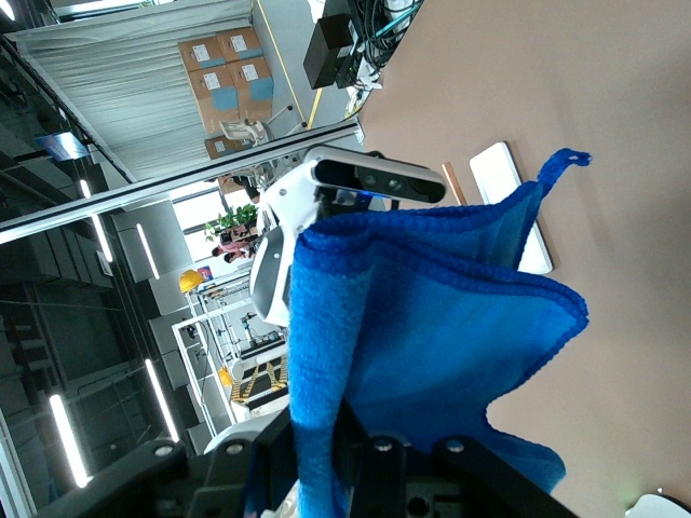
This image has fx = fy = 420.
Q: ok so the point at (446, 236) and the point at (417, 416), which one is further away from the camera in this shot
A: point at (417, 416)
Q: By how much does the camera's distance to the point at (529, 23) exceed its distance to the point at (364, 382) in centimeters? No need to be exact.
A: 44
Q: Taking depth into account, what's the distance between the towel located at (432, 324) and the point at (364, 382) in centimeters? No need to be exact.
A: 3
Q: What is the distance between the camera and the towel located at (432, 324) in centimeters? No need to be exact.
A: 14
